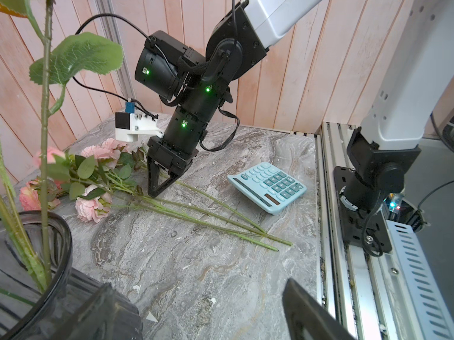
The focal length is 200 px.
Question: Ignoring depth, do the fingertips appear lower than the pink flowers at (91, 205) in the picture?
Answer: Yes.

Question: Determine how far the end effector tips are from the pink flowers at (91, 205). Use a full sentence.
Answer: The pink flowers at (91, 205) lie roughly 0.369 m from the fingertips.

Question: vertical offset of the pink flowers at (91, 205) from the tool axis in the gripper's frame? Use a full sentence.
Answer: The up/down move of the end effector in its own frame that lines it up with the pink flowers at (91, 205) is 0.141 m down.

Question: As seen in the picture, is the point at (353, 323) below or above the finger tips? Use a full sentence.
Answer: In the picture, the point at (353, 323) is below the finger tips.

